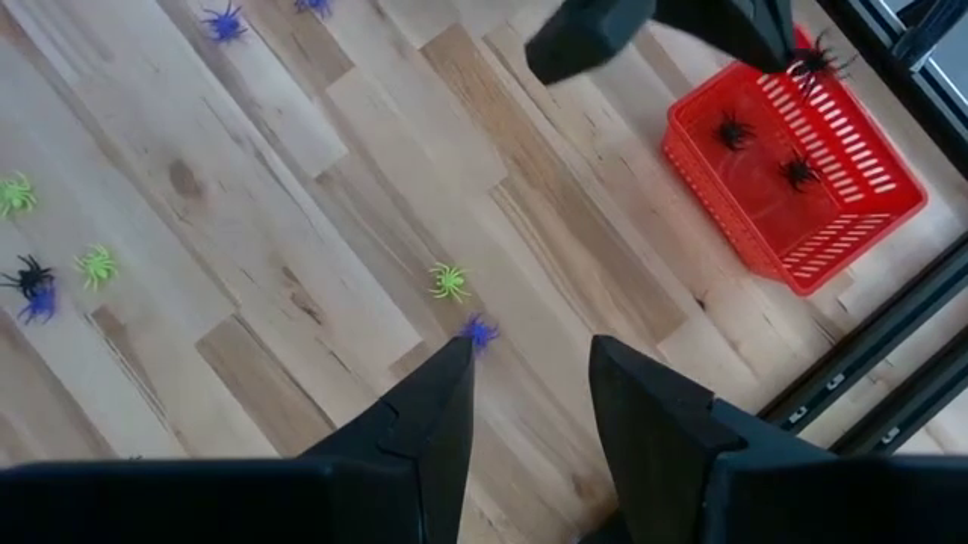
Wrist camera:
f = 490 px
Q1. Suppose another picture is butted against this photo's left edge. Is the yellow-green spider @ (18, 201) nearer that shared border than the opposite edge?
A1. Yes

Q2. Which direction, right or left as seen by the camera, moves the purple spider @ (227, 27) horizontally farther from the yellow-green spider @ (18, 201)?
A2. Right

Q3. Sweeping right in the camera image, does the gripper travel toward or away from the purple spider @ (227, 27)?
A3. Away from

Q4. If y increases upward from the bottom of the image, is the y of the yellow-green spider @ (18, 201) minus the y of the purple spider @ (227, 27) positive or negative?
A4. Negative

